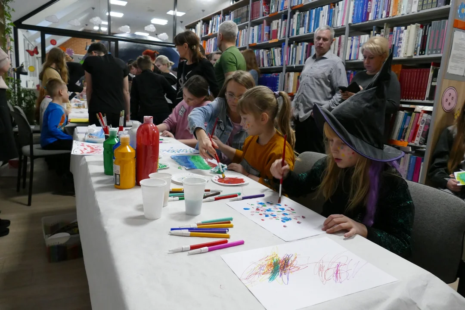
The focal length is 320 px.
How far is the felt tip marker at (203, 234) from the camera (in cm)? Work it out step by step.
Edge pixels: (168, 232), (230, 236)
Physical size parallel to the image plane ≈ 15.6 cm
Size in pixels = √((230 − 168)² + (236 − 232)²) = 62 px
Depth = focal length × physical size / size in pixels = 320 × 15.6 / 62 = 80.5 cm
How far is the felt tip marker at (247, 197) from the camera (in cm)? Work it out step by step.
Edge pixels: (229, 199), (264, 195)
Physical size parallel to the image plane ≈ 12.2 cm
Size in pixels = √((264 − 229)² + (199 − 195)²) = 35 px
Depth = focal length × physical size / size in pixels = 320 × 12.2 / 35 = 111.5 cm
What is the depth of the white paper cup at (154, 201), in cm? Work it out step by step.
Edge pixels: (152, 178), (152, 219)
Physical size parallel to the image plane ≈ 11.4 cm
Size in pixels = 219 − 178 = 41 px
Depth = focal length × physical size / size in pixels = 320 × 11.4 / 41 = 89.0 cm
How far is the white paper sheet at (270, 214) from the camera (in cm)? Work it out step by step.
Edge pixels: (226, 202), (325, 232)
Physical size parallel to the image plane ≈ 31.1 cm
Size in pixels = √((325 − 226)² + (232 − 202)²) = 103 px
Depth = focal length × physical size / size in pixels = 320 × 31.1 / 103 = 96.6 cm
